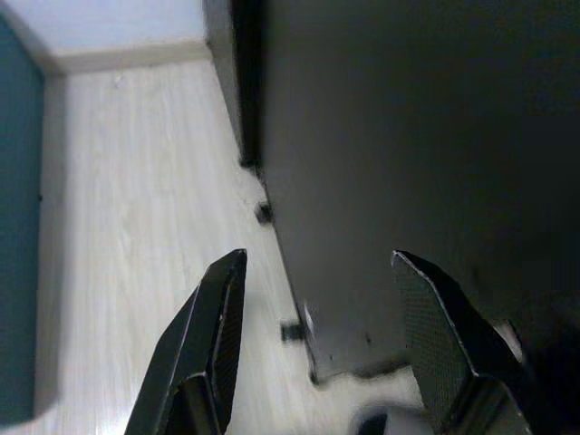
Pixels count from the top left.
The distance between the camera and point (163, 229) comes out to 81cm.
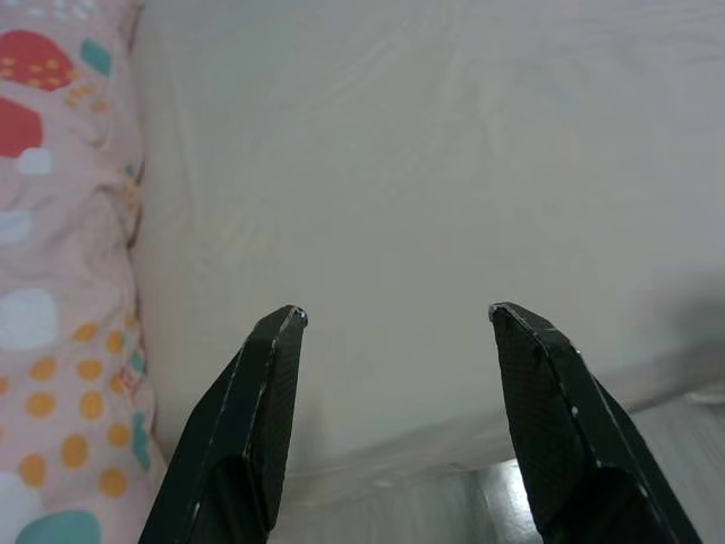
The distance between the camera and point (33, 251) comes out to 29cm.
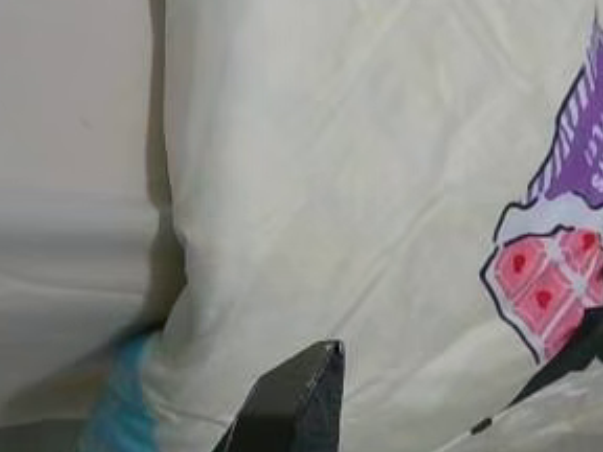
The distance between the camera and point (505, 9) comes out to 41cm.
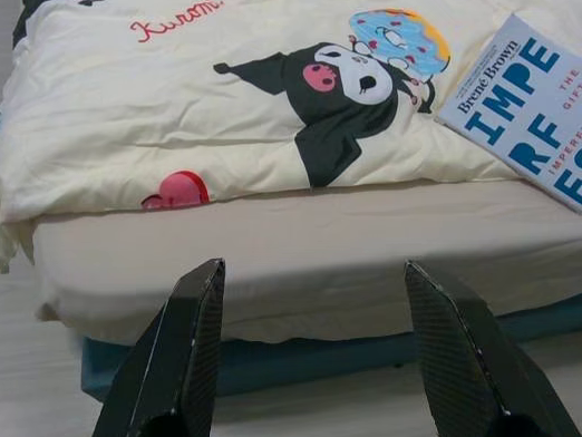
The distance between the camera and point (335, 2) comes out to 61cm.
